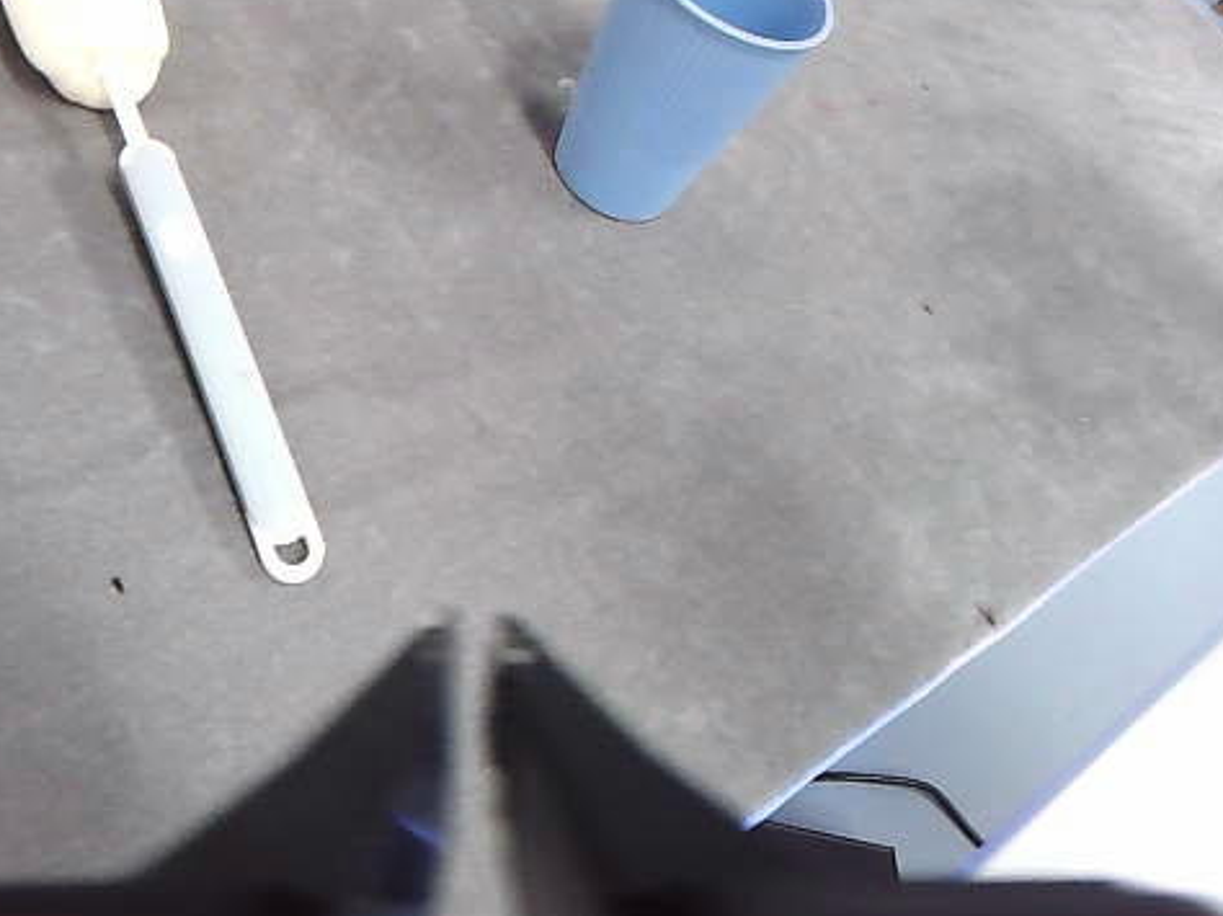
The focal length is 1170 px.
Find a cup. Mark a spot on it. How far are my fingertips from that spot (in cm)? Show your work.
Where the fingertips would meet: at (472, 656), depth: about 13.3 cm
Cup: at (687, 58), depth: about 43.2 cm
Ahead = object depth - fingertip depth = 43.2 - 13.3 = 29.9 cm
Right of the fingertips: about 7.9 cm
Down from the fingertips: about -16.0 cm
Distance = sqrt(ahead^2 + right^2 + down^2) = sqrt(29.9^2 + 7.9^2 + (-16.0)^2) = 34.8 cm
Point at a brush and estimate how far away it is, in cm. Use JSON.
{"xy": [210, 341], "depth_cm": 37.6}
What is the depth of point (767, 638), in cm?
40.5
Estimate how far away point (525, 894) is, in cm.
10.6
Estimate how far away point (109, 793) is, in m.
0.302
